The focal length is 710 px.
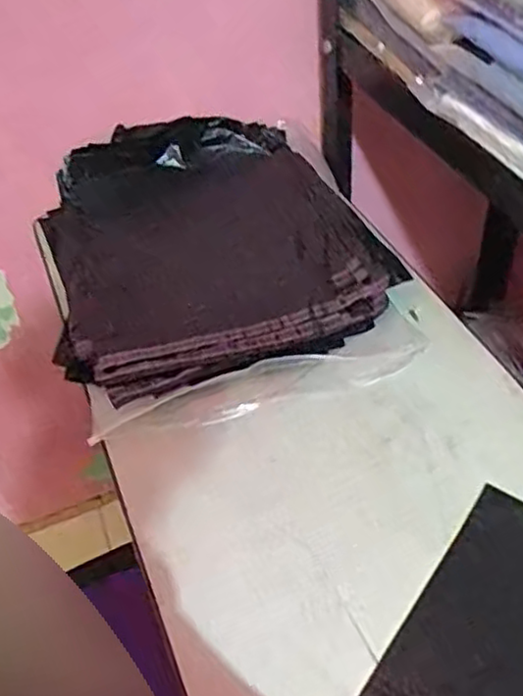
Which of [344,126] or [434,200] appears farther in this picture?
[434,200]

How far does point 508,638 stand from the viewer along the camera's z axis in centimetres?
60.8

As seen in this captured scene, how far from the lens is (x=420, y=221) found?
1.319 meters

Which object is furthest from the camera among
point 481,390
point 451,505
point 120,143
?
point 120,143

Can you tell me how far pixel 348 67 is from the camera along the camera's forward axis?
0.991m

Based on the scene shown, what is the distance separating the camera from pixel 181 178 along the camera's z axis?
1112mm

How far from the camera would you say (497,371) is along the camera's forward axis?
31.47 inches

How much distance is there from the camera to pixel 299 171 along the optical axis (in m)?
1.014

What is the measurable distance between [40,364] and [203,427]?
0.536 metres

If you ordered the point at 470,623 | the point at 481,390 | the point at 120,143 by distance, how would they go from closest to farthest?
1. the point at 470,623
2. the point at 481,390
3. the point at 120,143

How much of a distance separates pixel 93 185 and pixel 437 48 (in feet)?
1.796

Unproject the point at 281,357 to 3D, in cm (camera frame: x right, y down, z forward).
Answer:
(2.2, 1.0, 80.8)

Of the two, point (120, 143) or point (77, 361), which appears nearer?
point (77, 361)

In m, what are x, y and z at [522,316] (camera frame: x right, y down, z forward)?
(0.519, -0.064, 1.397)

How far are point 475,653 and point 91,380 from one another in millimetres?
479

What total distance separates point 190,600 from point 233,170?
2.318 ft

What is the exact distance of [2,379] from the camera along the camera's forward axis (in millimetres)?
1223

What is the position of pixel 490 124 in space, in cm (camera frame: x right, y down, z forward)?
(24.0, -23.6, 73.2)

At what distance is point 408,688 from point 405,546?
0.407 feet

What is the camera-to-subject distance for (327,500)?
0.711m

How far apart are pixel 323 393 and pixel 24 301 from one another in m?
0.589

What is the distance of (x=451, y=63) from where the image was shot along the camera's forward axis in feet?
2.378

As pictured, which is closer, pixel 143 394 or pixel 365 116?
pixel 143 394
